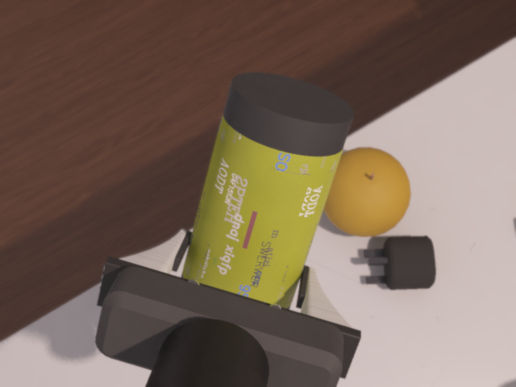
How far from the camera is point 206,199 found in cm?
35.7

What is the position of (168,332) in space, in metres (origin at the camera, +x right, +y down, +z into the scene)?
(-0.033, 0.051, 0.300)

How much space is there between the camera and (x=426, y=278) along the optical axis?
0.625 metres

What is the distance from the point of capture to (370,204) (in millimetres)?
612

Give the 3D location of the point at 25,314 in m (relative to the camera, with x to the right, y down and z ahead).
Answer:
(-0.368, 0.192, 1.284)

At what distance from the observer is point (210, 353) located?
0.272 m

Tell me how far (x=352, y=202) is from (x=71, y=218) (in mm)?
813

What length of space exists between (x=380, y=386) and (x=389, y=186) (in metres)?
0.157

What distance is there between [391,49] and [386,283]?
0.860 m

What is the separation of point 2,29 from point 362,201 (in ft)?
3.359

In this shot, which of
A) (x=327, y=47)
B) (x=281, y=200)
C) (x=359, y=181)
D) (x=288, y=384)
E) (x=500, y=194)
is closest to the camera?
(x=288, y=384)

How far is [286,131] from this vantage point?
32.5cm

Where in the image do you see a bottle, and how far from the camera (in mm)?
(266, 186), 336 mm

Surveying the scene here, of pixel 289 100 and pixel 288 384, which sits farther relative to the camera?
pixel 289 100

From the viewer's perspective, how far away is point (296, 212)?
0.344 meters

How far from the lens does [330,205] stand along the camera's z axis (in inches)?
24.73

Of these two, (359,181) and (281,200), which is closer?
(281,200)

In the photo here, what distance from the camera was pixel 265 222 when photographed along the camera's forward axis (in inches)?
13.50
